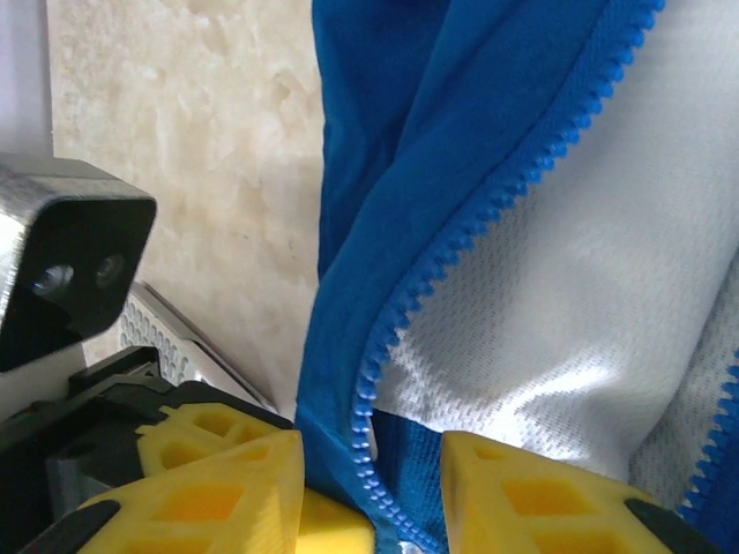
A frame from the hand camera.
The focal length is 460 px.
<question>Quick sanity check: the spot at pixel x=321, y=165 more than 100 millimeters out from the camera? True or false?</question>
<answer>True.</answer>
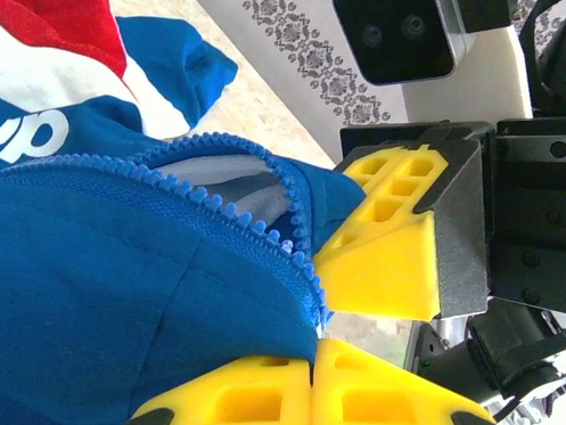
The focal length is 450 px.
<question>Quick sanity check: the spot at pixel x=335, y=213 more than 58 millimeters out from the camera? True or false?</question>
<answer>True.</answer>
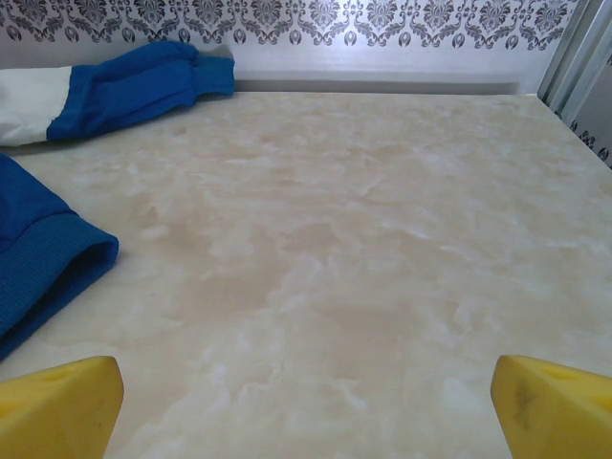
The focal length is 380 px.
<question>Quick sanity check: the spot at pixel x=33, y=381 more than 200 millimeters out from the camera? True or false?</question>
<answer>False.</answer>
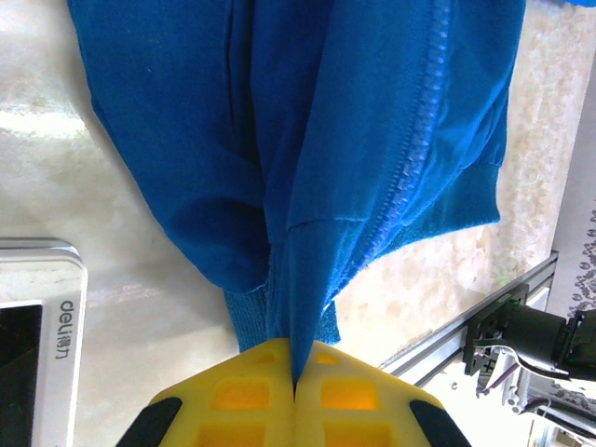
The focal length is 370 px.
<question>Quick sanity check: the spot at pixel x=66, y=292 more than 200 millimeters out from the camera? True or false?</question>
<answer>False.</answer>
